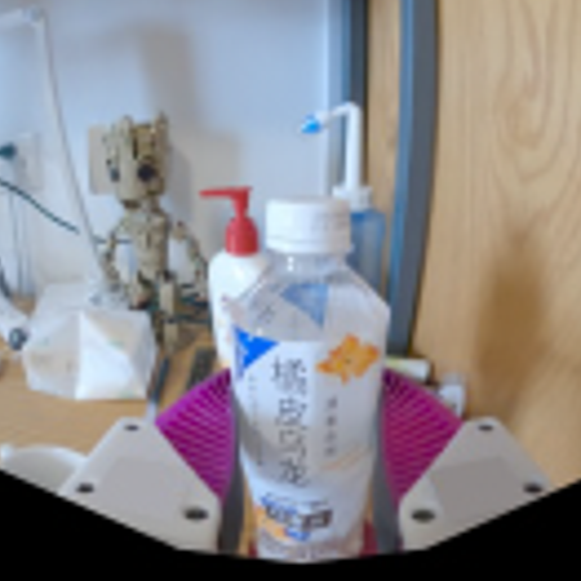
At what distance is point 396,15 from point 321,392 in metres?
0.387

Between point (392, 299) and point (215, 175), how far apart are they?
27.9cm

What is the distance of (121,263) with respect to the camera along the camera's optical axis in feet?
1.572

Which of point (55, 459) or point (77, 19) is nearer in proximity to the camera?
point (55, 459)

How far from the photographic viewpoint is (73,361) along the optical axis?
12.80 inches

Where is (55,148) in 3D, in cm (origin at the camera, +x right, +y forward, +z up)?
(-31.7, 42.1, 17.1)

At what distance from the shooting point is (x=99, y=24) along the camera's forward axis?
36.0 cm

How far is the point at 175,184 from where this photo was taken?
478 millimetres

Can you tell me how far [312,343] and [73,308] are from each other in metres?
0.438

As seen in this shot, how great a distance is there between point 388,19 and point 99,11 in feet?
1.194

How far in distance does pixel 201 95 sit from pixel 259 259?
27.3 centimetres

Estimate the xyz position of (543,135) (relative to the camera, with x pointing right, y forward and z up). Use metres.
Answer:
(0.155, 0.185, 0.087)

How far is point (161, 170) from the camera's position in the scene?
32.9cm

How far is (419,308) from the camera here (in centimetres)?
37.5

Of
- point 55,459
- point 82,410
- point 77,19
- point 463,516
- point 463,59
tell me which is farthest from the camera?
point 77,19

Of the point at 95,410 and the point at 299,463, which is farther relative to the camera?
the point at 95,410

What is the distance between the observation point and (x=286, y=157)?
49.0 centimetres

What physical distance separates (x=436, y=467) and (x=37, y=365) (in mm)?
359

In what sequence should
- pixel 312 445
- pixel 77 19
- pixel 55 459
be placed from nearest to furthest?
pixel 312 445, pixel 55 459, pixel 77 19

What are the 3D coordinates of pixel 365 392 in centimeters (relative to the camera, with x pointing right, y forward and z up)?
(2.1, 10.9, -3.0)

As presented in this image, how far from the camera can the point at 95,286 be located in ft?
1.453

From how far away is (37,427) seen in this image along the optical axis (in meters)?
0.284

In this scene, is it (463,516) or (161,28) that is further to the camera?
(161,28)
